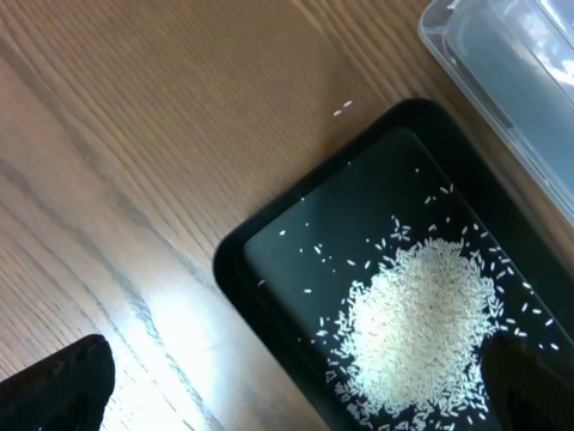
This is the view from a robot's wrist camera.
<question>Check whether the distance from the camera to the surface at <238, 149> exceeds 60cm.
(a) No
(b) Yes</question>
<answer>(a) No</answer>
<question>Check whether the distance from the camera to the surface at <568, 111> exceeds 40cm.
(a) No
(b) Yes</question>
<answer>(a) No</answer>
<question>Check whether the distance from the camera to the surface at <54, 283> exceeds 40cm.
(a) No
(b) Yes</question>
<answer>(a) No</answer>
